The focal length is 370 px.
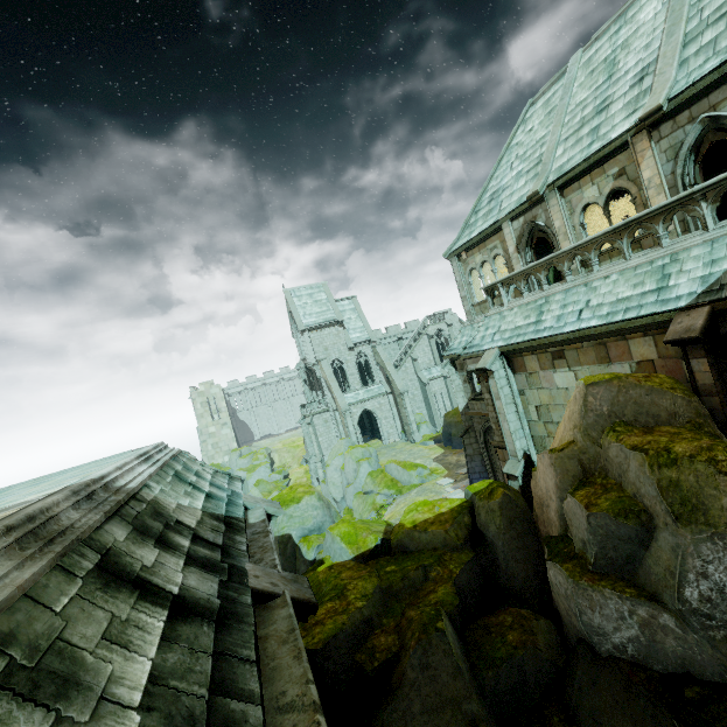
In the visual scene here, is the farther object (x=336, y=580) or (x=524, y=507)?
(x=524, y=507)

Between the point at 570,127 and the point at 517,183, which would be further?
the point at 517,183

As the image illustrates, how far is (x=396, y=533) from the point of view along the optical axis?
39.1 feet

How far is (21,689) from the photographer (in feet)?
5.72

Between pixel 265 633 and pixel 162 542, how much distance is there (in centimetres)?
145

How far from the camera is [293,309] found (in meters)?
43.5

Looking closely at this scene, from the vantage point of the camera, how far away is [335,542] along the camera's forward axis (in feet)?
39.5

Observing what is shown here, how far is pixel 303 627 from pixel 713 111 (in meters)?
16.6

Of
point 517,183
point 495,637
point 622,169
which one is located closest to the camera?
point 495,637

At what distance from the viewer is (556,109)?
16.6m

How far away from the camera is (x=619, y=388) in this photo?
8601 mm

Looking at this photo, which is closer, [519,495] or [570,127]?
[519,495]

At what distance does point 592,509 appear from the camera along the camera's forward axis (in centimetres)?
771

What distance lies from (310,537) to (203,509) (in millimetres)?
9141

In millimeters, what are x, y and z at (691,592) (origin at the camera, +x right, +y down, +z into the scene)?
(5549, 3869, 6413)

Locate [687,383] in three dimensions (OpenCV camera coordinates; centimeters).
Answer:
(795, 48, 925)

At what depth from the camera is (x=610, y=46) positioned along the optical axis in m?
14.4

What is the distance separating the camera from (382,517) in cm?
2494

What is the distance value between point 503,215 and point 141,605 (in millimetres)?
18465

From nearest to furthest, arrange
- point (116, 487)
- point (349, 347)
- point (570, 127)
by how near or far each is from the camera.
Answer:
point (116, 487), point (570, 127), point (349, 347)

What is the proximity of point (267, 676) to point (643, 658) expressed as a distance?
762 cm

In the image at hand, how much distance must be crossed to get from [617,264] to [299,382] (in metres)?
71.4

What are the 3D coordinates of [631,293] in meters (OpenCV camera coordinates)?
(7.20, -1.88, 10.08)
